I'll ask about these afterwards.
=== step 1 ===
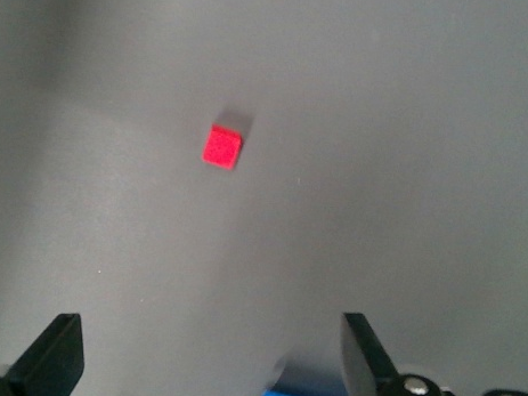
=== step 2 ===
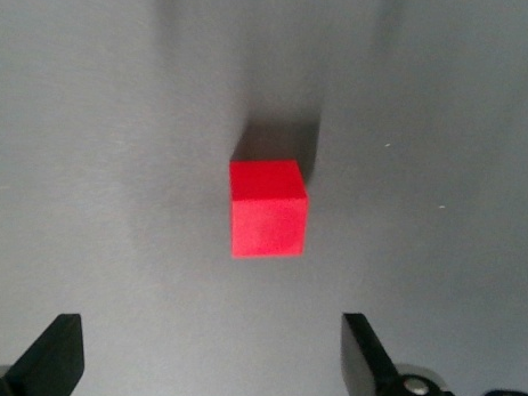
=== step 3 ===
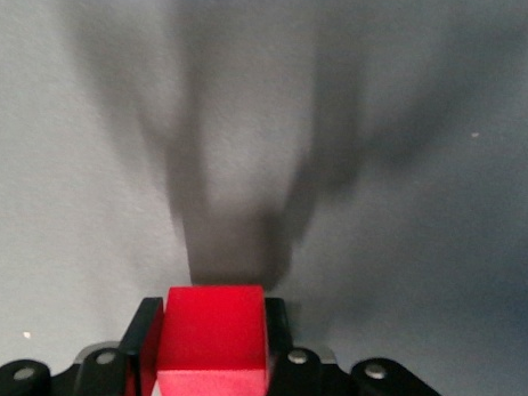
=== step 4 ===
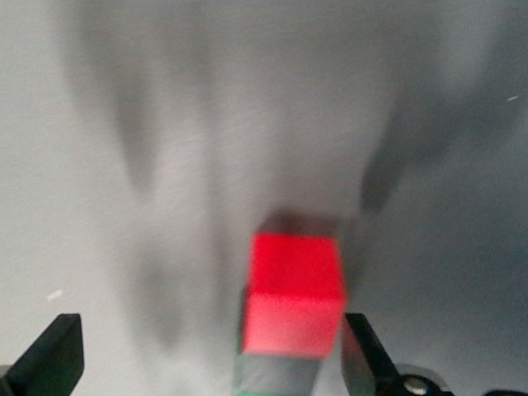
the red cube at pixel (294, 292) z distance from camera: 16.1 centimetres
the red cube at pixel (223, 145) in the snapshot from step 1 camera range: 49.3 centimetres
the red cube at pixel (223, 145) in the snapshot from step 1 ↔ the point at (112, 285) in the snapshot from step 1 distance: 26.3 centimetres
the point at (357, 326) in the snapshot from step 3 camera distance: 21.2 centimetres
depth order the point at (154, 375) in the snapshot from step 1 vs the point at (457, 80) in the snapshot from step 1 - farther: The point at (154, 375) in the snapshot from step 1
